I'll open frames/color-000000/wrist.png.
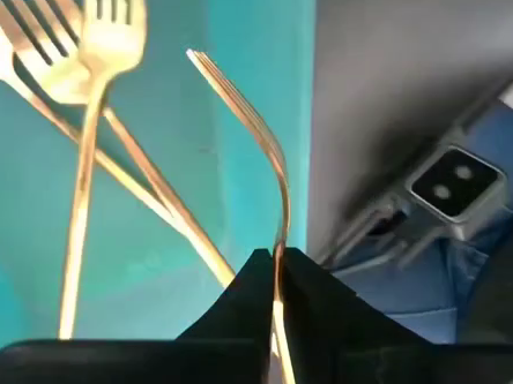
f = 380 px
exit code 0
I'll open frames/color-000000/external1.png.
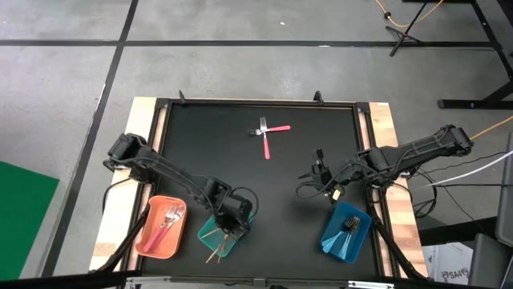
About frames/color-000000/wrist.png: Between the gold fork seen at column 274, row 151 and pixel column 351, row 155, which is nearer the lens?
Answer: the gold fork seen at column 274, row 151
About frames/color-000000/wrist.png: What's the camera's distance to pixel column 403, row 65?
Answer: 217 millimeters
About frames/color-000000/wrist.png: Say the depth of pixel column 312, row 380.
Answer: 71 millimeters
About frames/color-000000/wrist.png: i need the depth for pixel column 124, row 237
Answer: 181 millimeters
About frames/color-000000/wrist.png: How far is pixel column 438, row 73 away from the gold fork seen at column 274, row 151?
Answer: 170 millimeters
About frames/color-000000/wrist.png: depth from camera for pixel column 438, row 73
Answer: 235 millimeters
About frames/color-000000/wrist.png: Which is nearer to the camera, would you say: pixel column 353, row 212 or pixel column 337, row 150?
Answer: pixel column 337, row 150
